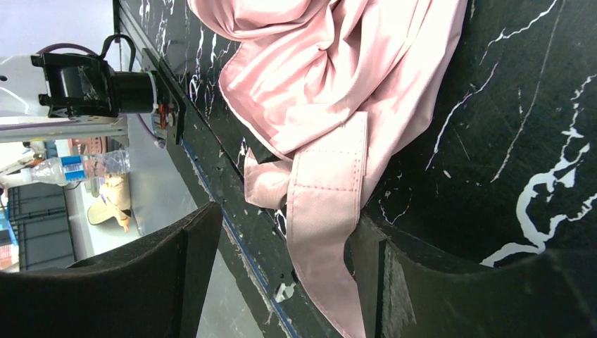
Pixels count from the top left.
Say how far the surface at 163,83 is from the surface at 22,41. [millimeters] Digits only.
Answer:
390
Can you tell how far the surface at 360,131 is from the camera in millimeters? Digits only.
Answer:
128
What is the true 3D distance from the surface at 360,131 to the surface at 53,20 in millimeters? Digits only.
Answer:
750
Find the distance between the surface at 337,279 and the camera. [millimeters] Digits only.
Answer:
149
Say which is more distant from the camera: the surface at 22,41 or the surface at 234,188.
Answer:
surface at 22,41
